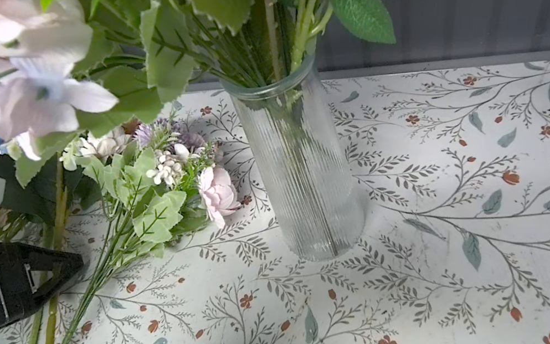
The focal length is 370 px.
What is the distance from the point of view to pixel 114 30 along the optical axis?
0.471 feet

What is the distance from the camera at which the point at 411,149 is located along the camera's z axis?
0.416 meters

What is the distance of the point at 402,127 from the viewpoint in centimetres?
43.9

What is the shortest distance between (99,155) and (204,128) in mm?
150

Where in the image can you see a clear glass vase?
(299, 173)

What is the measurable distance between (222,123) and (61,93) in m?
0.401

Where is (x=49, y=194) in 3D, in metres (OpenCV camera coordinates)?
(-0.262, 0.024, 0.472)

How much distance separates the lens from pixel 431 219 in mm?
360

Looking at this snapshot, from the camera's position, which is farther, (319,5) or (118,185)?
(118,185)

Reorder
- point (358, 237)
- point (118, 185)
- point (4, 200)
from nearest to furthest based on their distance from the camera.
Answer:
point (358, 237)
point (118, 185)
point (4, 200)

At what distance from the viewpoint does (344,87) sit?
51.2 cm

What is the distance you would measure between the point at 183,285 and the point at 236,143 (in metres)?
0.186

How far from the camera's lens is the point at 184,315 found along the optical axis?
38.3cm

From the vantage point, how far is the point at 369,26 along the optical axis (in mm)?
187

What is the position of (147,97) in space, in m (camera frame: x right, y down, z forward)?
(-0.056, -0.032, 0.176)

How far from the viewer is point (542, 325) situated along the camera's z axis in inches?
10.94

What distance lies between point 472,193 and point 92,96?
348 millimetres
